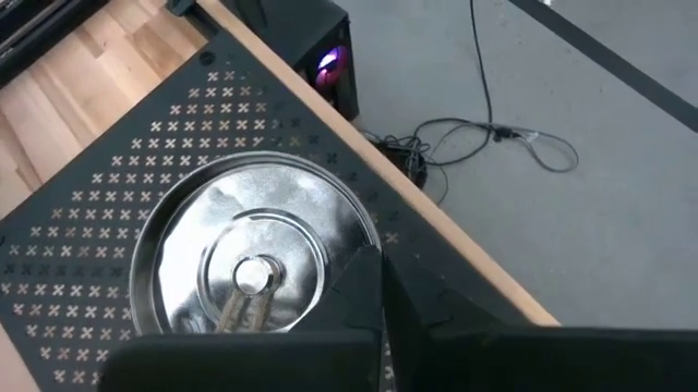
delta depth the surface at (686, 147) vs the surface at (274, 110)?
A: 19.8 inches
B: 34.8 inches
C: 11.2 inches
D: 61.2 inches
B: 34.8 inches
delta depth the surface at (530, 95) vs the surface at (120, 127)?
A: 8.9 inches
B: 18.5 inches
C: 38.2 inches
C: 38.2 inches
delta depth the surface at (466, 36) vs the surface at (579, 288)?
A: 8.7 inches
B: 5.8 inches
A: 8.7 inches
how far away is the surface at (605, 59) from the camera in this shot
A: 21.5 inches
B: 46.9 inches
B: 46.9 inches
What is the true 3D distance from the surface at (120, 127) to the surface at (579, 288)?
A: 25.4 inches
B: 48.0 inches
B: 48.0 inches
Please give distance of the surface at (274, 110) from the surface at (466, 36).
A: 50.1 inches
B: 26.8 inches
A: 50.1 inches
